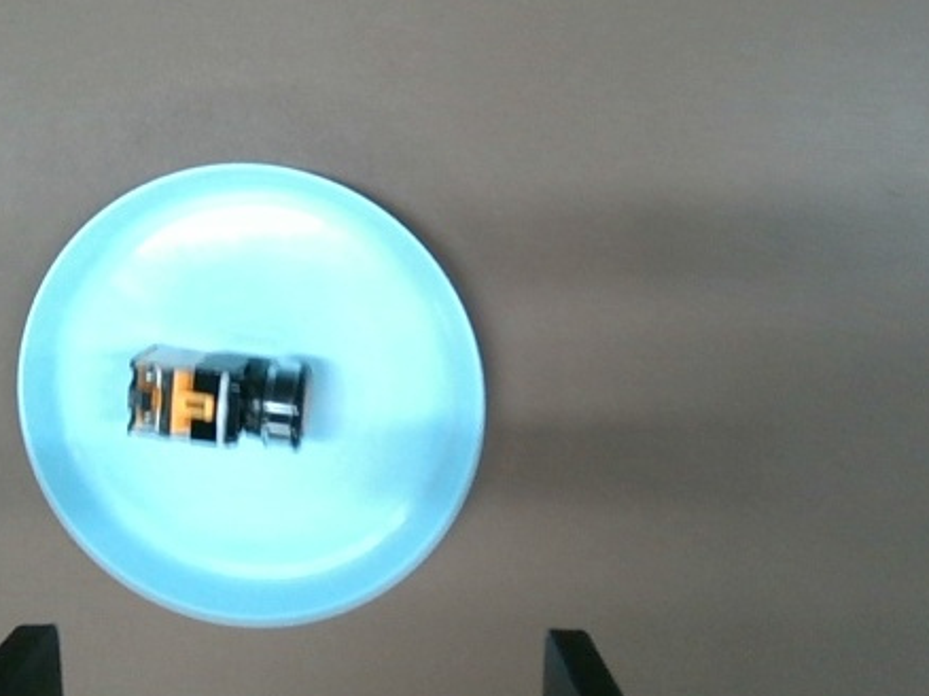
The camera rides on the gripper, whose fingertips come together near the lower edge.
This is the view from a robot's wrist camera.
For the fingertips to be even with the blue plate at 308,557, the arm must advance 7.1 inches.
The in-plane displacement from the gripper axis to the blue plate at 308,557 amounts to 0.4 inches left and 1.4 inches down.
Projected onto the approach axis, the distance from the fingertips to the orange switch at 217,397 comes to 5.7 inches.
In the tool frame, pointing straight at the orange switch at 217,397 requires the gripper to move up.
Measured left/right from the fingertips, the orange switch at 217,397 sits 1.6 inches left.
